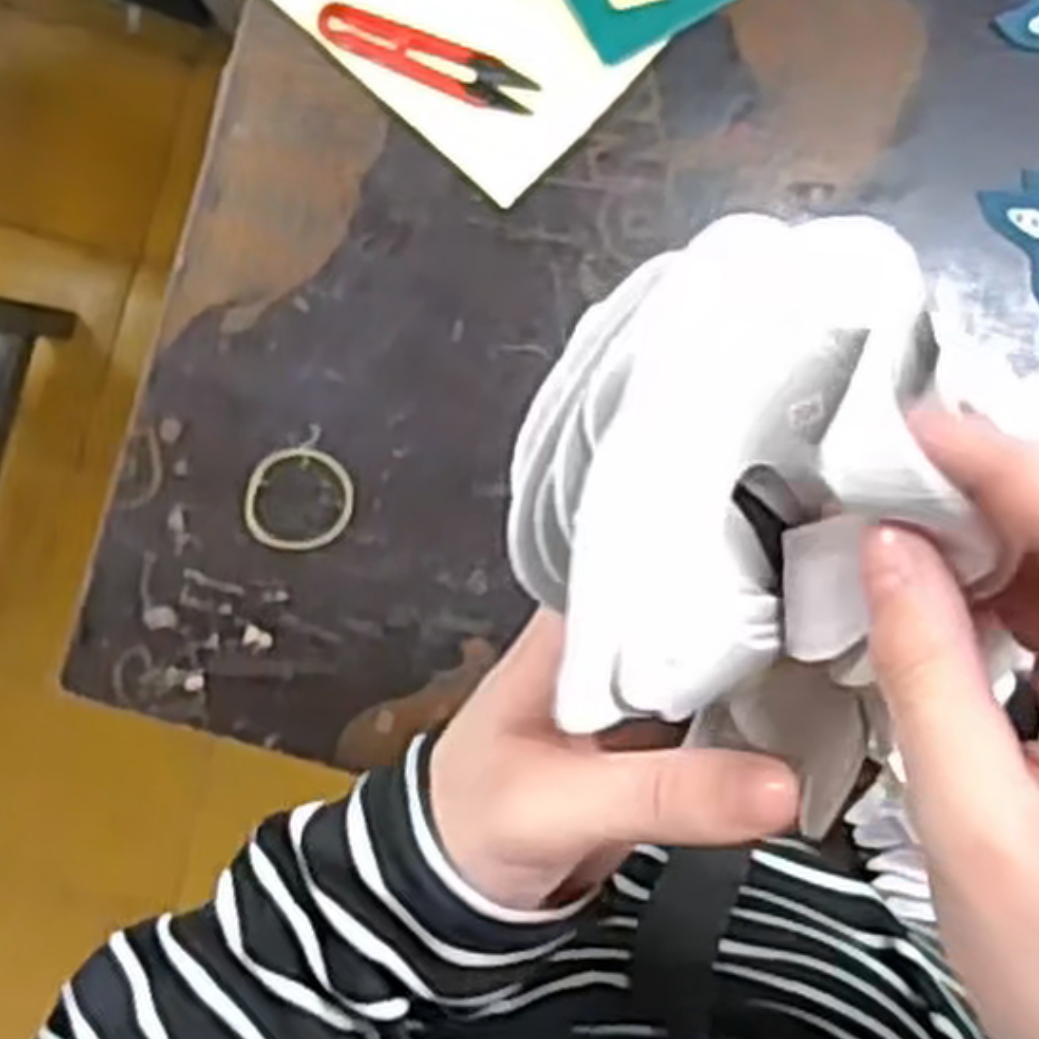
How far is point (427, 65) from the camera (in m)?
0.674
